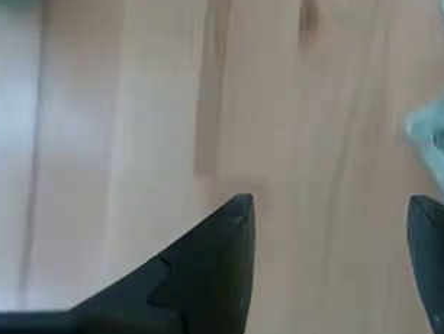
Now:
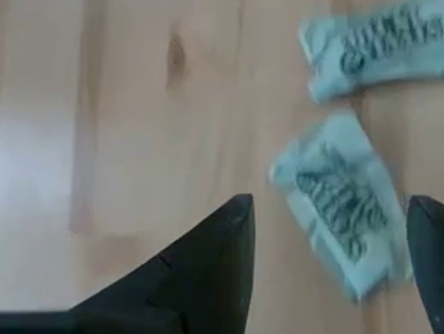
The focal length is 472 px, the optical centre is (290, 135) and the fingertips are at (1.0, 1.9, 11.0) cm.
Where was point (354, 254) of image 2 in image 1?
out of view
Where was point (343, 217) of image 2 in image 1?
out of view
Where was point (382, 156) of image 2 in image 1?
out of view
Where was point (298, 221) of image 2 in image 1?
[434, 175]
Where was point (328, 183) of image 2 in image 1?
out of view
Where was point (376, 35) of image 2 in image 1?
out of view
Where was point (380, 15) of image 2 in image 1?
out of view
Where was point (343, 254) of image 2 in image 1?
out of view
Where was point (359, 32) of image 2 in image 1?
out of view
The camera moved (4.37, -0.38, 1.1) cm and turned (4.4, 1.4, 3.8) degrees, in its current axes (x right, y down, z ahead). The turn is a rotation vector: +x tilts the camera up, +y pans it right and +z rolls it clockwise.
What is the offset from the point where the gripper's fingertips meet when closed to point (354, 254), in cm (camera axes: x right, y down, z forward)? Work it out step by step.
Same point in image 1: out of view, so can't triangulate
Depth: about 14.1 cm
Right of the camera = (x - centre x) * depth / focal length = (354 - 290) * 14.1 / 472 = 1.9 cm
Down from the camera = (y - centre y) * depth / focal length = (254 - 135) * 14.1 / 472 = 3.6 cm
Offset = (right, down, depth) - fingertips = (1.9, 3.6, 14.1) - (1.0, 1.9, 11.0) = (0.9, 1.7, 3.1) cm
Between the fingers? no
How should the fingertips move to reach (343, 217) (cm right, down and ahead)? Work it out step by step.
Same point in image 1: out of view, so can't triangulate
Depth: about 14.4 cm
Right of the camera = (x - centre x) * depth / focal length = (343 - 290) * 14.4 / 472 = 1.6 cm
Down from the camera = (y - centre y) * depth / focal length = (217 - 135) * 14.4 / 472 = 2.5 cm
Offset = (right, down, depth) - fingertips = (1.6, 2.5, 14.4) - (1.0, 1.9, 11.0) = (0.6, 0.6, 3.4) cm
Between the fingers? no
